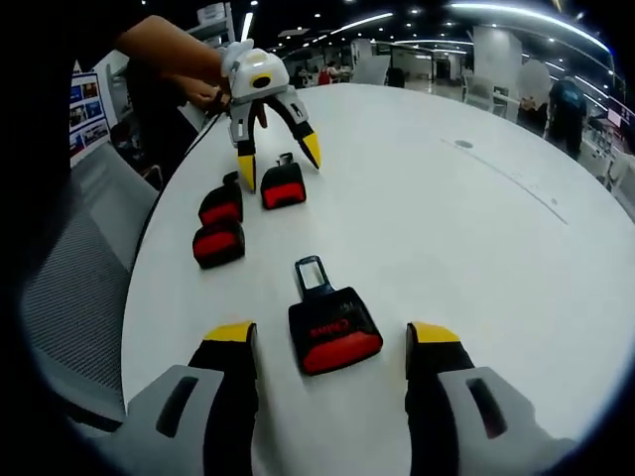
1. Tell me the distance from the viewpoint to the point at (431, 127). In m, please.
0.406
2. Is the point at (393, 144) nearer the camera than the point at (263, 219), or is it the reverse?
point at (263, 219)
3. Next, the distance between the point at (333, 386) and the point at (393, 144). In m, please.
0.368
